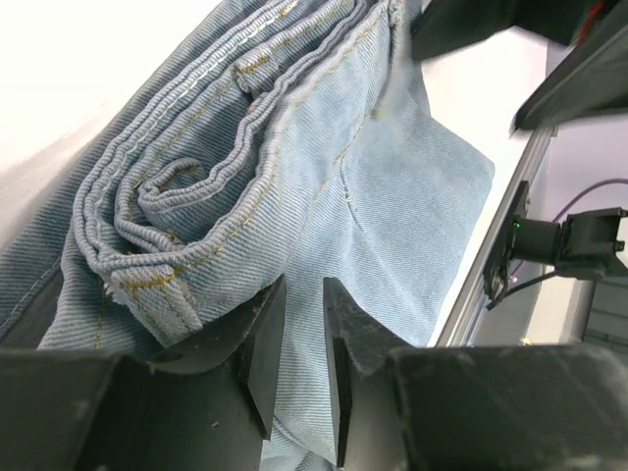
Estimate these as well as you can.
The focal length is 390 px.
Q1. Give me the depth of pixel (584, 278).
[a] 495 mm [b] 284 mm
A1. [a]

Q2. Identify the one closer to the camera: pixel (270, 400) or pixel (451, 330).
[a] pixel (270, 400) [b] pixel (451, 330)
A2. [a]

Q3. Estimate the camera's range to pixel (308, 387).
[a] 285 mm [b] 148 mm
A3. [b]

